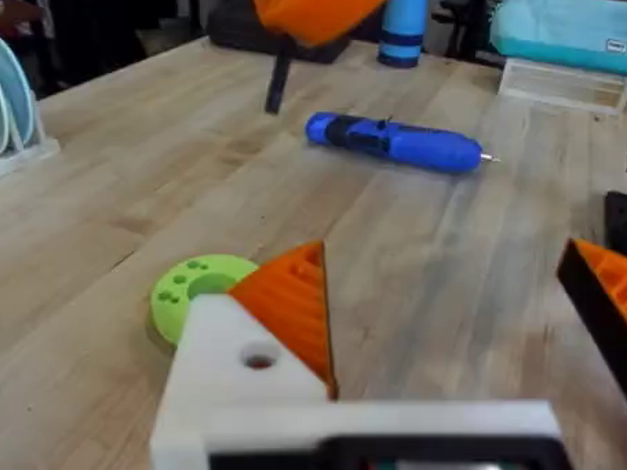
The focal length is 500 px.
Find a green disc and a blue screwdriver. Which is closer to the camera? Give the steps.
Green disc: pixel (208, 274), depth ≈ 38.4 cm
Blue screwdriver: pixel (440, 150), depth ≈ 55.9 cm
Comparison: 38.4 < 55.9
Answer: green disc
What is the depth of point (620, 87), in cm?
74.4
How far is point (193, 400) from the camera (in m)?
0.14
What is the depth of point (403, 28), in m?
0.84
